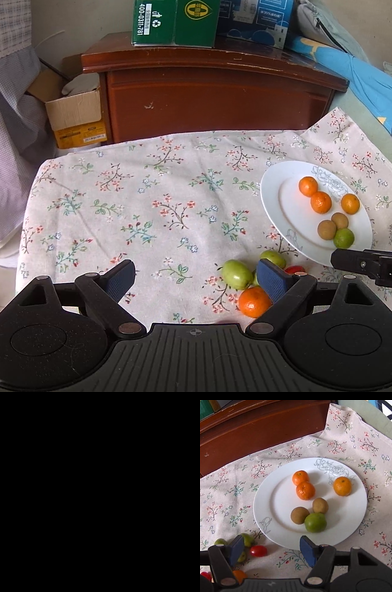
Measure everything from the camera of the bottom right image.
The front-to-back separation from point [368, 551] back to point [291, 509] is 7.1 centimetres.
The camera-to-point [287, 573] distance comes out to 19.0 centimetres.
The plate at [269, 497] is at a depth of 27.9 centimetres.
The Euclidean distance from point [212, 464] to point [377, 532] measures 43.8 centimetres.
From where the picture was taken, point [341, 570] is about 17.6 centimetres away.
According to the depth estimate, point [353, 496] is 24.3 centimetres from the camera.
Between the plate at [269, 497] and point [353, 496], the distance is 15.5 centimetres.
